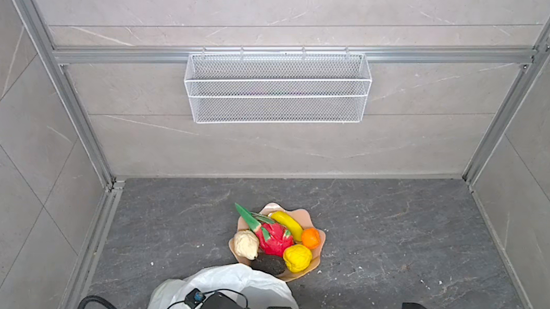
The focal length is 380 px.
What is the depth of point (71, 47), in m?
0.923
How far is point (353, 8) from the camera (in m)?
0.859
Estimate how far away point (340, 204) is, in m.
1.167
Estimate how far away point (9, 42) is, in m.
0.814
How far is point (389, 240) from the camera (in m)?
1.076
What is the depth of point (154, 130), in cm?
112.3
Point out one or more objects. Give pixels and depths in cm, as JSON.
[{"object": "white wire mesh basket", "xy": [326, 92], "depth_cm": 89.7}]
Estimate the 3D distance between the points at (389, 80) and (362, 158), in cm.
27.4
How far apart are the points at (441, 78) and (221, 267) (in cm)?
74.7
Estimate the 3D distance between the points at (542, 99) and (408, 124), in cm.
32.6
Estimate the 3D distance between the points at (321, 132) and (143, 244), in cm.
61.0
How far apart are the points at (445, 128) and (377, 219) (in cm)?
33.5
